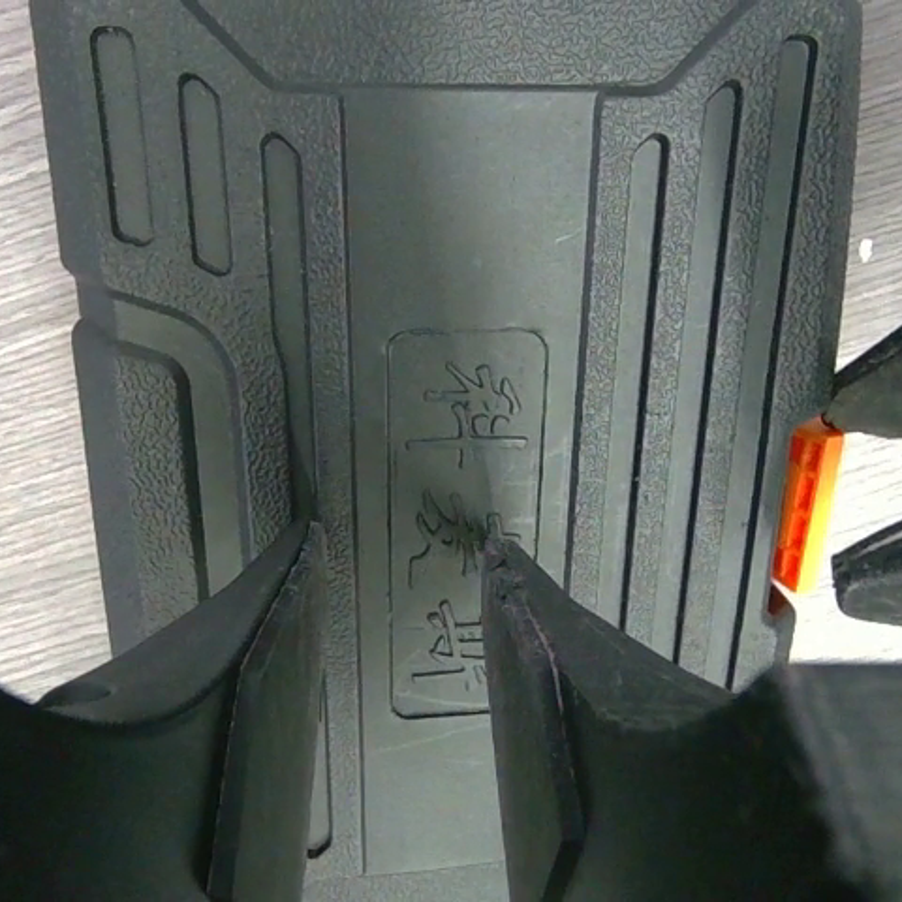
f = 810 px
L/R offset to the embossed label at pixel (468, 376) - 0.5 inches to the right.
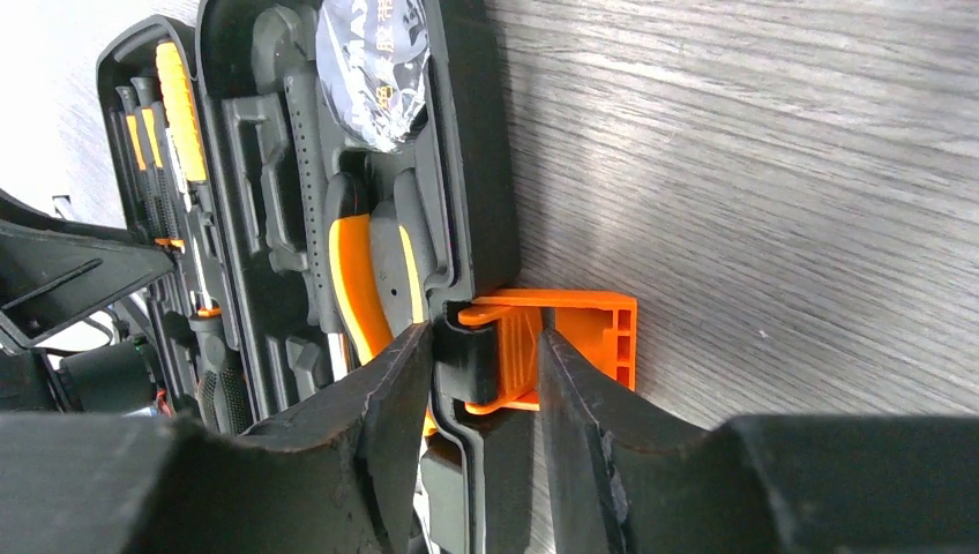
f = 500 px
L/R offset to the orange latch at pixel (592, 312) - 1.3 inches to the right.
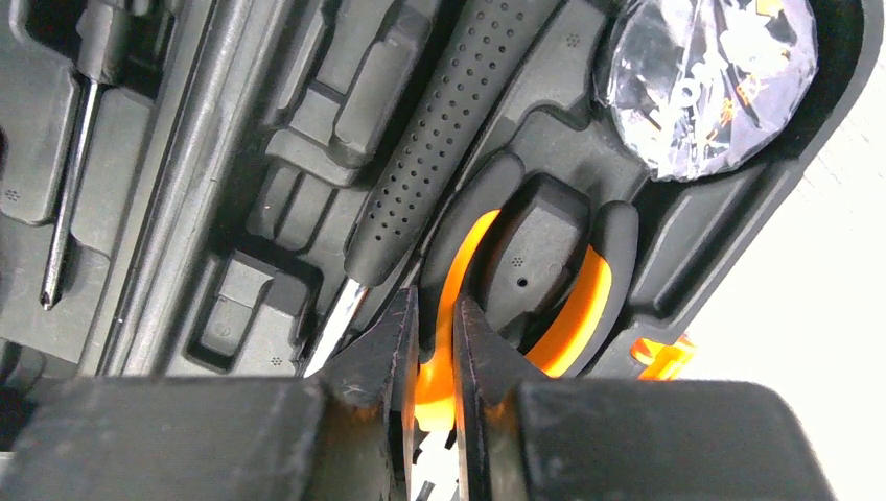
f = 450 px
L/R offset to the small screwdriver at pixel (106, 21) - 3.2 inches to the left.
